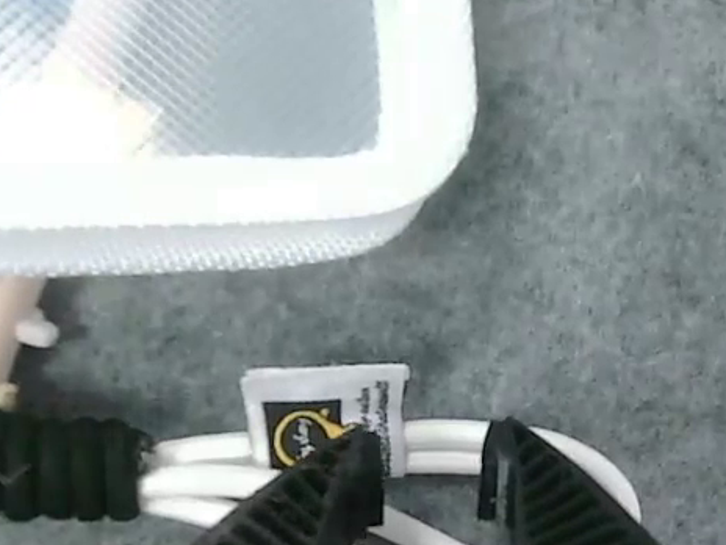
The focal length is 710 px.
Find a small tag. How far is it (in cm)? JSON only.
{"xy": [302, 409], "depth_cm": 13.1}
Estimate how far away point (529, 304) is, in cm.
14.3
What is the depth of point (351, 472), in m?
0.117
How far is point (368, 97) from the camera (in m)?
0.139
